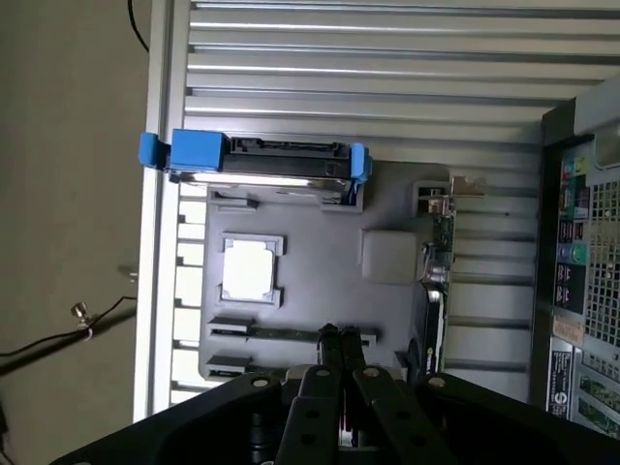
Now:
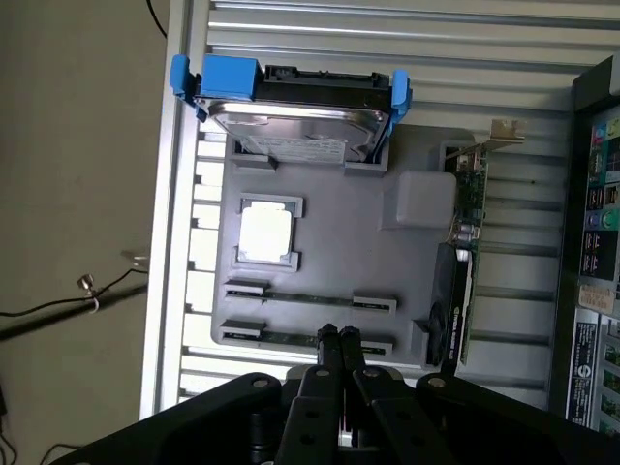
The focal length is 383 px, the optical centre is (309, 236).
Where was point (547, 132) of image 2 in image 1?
[519, 165]
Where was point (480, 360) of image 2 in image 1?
hidden
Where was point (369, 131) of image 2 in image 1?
[335, 192]
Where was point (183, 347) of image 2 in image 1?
[172, 382]
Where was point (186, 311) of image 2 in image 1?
[174, 347]
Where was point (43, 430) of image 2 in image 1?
[43, 447]
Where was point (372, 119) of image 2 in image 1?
[336, 184]
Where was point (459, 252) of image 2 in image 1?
[431, 293]
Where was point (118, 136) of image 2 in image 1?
[111, 152]
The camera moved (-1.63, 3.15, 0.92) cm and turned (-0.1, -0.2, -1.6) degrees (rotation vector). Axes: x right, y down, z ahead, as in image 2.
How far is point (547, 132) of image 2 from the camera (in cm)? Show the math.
Match in image 1: (519, 165)
Lens distortion: small
Without the rotation = (519, 165) rotated by (0.1, 0.2, 1.6) degrees = (523, 170)
Parallax in y = 170 − 132 = 38 px
Pixels from centre = 170 − 236 = -66 px
Depth = (focal length × move down − pixels from centre × move ahead) / parallax = (383 × 3.15 − (-66) × 0.92) / 38 = (1206.45 − (-60.72)) / 38 = 1267.17 / 38 = 33.3 cm
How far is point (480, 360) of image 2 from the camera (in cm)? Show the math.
Match in image 1: hidden, so can't triangulate
Estimated depth ≈ 33.4 cm
